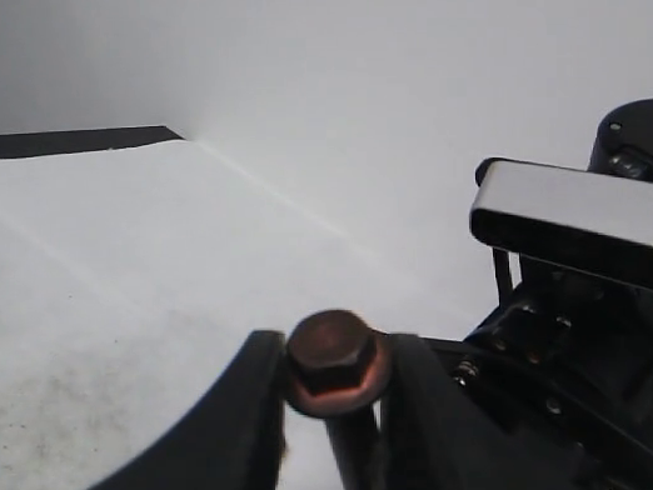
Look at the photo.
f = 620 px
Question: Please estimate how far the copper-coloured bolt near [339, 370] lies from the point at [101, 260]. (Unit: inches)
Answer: The estimated distance from the point at [101, 260] to the copper-coloured bolt near [339, 370] is 20.1 in.

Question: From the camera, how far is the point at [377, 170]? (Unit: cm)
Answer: The z-distance from the camera to the point at [377, 170] is 77.4 cm.

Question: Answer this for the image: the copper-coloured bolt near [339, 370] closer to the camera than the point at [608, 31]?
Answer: Yes

